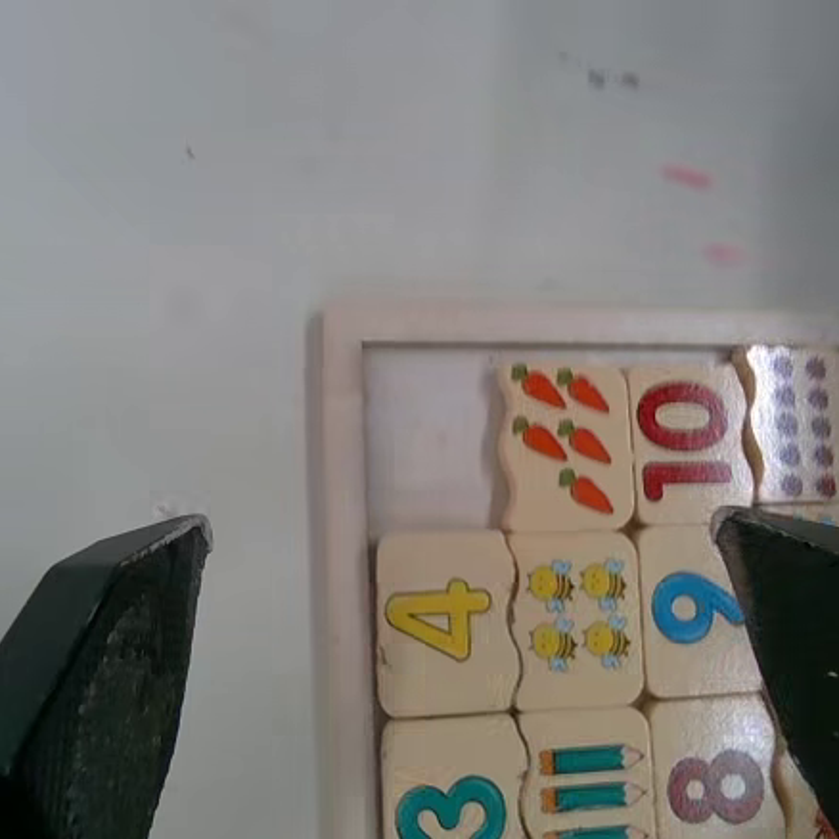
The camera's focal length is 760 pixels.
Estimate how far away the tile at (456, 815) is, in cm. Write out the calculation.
Actual size ≈ 2.6 cm
Edge pixels: (384, 818), (518, 813)
Size in the image = sqrt((518 - 384)^2 + (818 - 813)^2) = 134 px
Distance = focal length * actual size / size in the image = 760 * 2.6 / 134 = 14.7 cm
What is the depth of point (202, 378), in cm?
15.3
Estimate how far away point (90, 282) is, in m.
0.152
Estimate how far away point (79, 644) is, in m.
0.064
